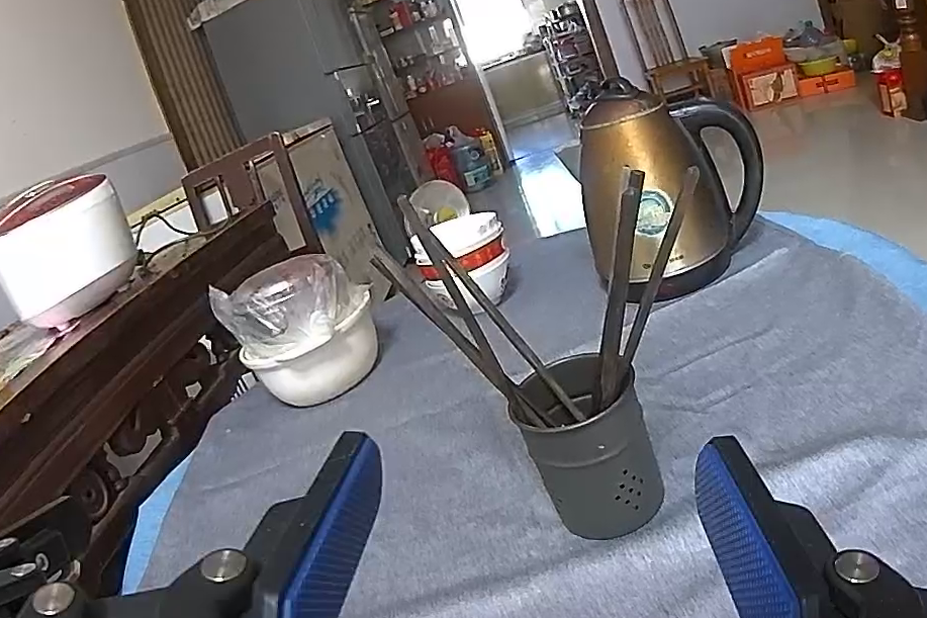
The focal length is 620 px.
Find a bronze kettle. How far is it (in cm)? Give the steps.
Position in the image: (630, 127)
Edge pixels: (639, 291), (684, 103)
Span in pixels = sqrt((684 - 639)**2 + (291 - 103)**2) = 193 px
Physical span ~ 20.9 cm
Distance = focal length * physical span / span in pixels = 620 * 20.9 / 193 = 67.1 cm
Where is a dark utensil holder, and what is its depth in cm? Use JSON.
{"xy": [601, 479], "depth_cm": 36.2}
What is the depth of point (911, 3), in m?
2.523
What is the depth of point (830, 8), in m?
4.328
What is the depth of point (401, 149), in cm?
375.2
